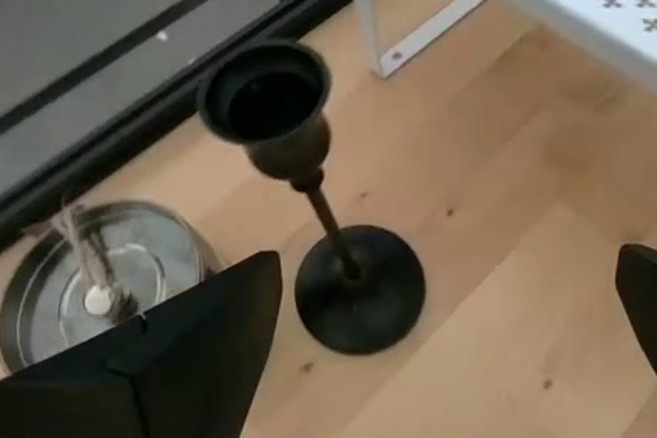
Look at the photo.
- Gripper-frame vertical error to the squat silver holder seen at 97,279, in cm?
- down by 4.4 centimeters
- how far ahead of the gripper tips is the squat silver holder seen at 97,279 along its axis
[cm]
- 6.5 centimeters
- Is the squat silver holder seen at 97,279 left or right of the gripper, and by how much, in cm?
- left by 12.4 centimeters
